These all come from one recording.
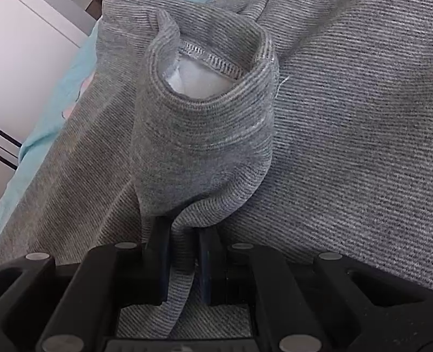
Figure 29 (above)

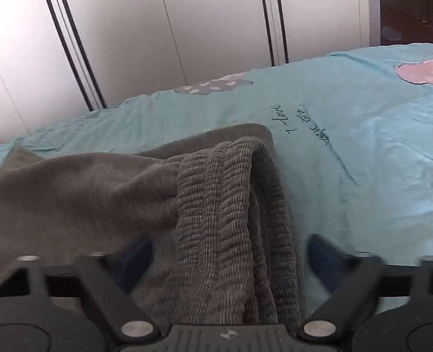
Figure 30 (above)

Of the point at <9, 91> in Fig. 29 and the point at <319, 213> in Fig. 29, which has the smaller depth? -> the point at <319, 213> in Fig. 29
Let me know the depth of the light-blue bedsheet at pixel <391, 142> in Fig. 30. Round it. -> ~28 cm
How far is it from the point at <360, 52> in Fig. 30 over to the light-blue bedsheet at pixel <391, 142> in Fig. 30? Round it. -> ~28 cm
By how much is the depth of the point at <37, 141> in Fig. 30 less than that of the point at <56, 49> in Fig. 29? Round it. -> 63 cm
